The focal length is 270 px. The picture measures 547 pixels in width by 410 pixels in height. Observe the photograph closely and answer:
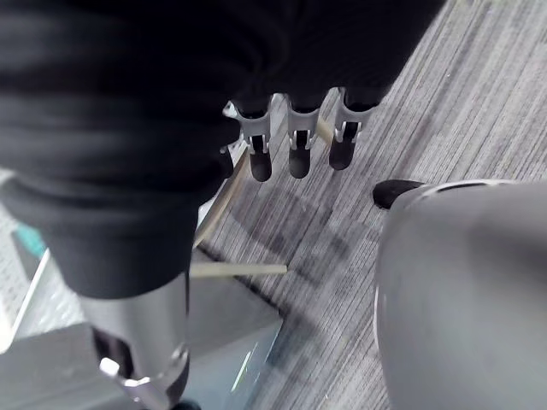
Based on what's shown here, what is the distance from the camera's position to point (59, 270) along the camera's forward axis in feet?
0.217

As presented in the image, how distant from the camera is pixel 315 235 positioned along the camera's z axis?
611 mm

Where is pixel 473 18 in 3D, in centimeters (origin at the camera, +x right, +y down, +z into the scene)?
(39.9, -37.3, 49.7)

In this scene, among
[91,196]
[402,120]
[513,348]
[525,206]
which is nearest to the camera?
[91,196]

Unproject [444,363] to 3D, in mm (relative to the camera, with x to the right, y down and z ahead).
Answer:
(84, 67, 123)

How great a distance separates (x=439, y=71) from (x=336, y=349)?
23.58 inches

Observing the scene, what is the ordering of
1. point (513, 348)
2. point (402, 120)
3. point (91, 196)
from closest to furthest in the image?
point (91, 196), point (513, 348), point (402, 120)

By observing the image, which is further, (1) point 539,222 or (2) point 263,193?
(2) point 263,193

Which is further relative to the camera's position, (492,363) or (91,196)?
(492,363)

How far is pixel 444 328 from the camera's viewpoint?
127mm

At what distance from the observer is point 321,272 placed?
1.974 feet

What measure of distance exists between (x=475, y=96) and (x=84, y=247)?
65.7 centimetres

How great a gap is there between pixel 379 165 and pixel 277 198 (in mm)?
235

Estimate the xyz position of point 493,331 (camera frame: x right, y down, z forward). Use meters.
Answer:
(0.094, 0.046, 0.108)

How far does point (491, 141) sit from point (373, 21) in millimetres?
575

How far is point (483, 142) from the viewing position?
48.7 centimetres

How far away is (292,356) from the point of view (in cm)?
62.8

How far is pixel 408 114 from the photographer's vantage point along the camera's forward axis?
542mm

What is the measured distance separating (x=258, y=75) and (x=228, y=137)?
1.9cm

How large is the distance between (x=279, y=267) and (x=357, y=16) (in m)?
0.584

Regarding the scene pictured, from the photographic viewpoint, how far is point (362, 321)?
560mm

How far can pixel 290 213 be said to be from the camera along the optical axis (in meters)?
0.642
